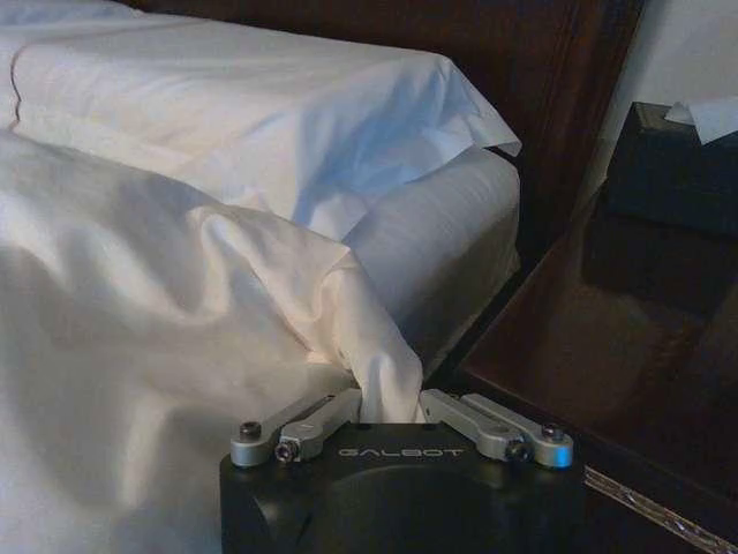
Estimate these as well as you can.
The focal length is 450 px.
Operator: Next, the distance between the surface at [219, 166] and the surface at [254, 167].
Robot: 29 mm
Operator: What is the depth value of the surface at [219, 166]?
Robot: 374 mm
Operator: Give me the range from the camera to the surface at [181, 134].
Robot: 396 mm
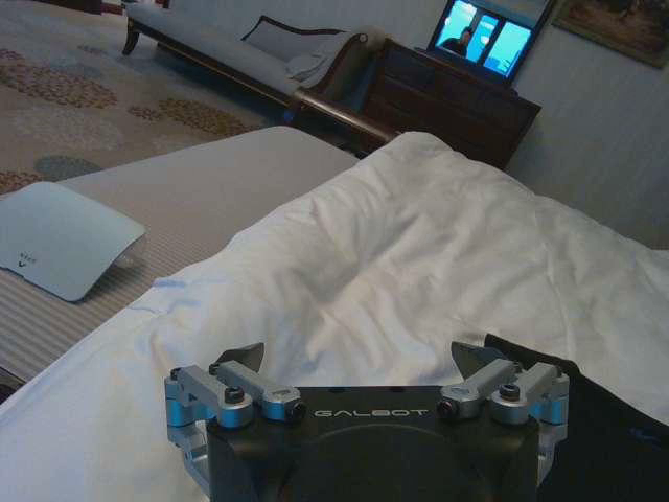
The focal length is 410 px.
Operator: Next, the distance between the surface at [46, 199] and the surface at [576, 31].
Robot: 3347 mm
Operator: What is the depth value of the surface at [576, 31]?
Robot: 2800 mm
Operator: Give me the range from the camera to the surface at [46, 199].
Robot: 597 mm
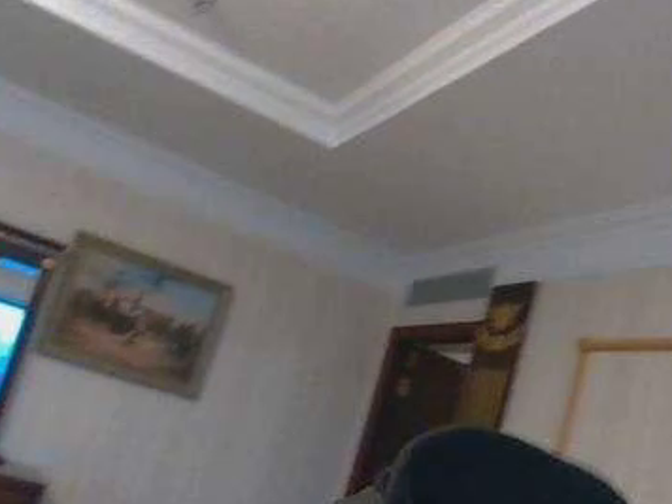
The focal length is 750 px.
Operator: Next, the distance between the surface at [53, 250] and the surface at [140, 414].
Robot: 819 mm
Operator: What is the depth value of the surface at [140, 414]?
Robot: 3339 mm
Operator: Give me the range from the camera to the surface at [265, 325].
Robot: 3734 mm
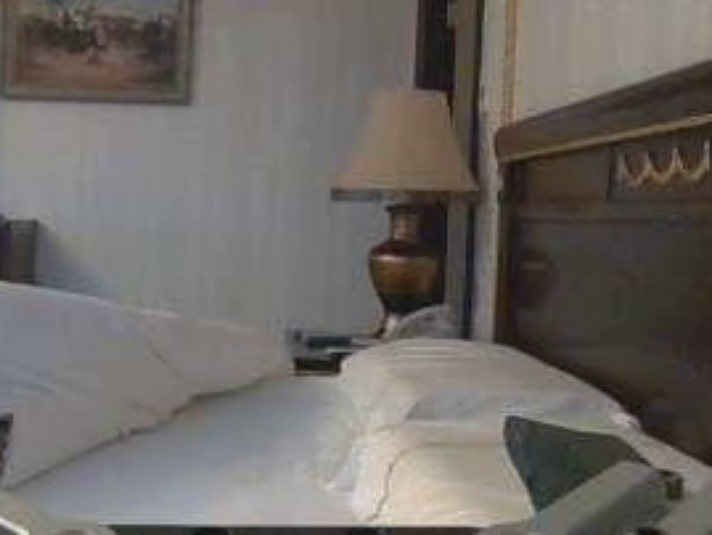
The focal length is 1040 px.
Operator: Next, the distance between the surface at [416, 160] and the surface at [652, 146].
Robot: 1221 mm
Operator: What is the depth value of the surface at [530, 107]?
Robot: 2498 mm
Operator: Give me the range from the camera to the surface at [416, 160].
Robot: 2829 mm
